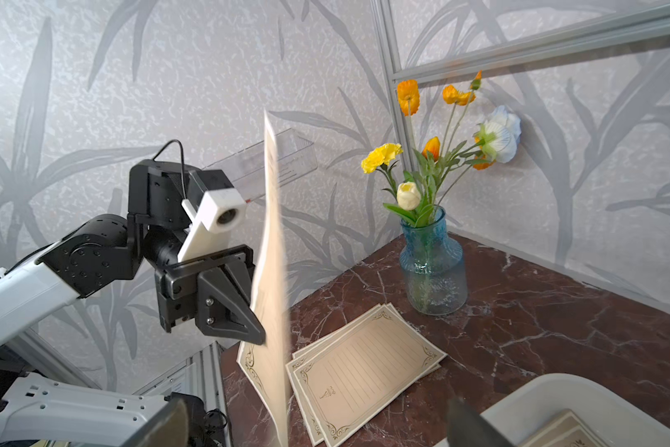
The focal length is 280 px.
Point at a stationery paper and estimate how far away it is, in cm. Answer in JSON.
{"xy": [355, 376], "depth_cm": 54.5}
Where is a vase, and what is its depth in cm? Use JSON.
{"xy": [433, 262], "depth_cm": 53.6}
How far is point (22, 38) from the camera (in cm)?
47.0
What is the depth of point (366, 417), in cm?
47.6
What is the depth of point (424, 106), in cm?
70.7
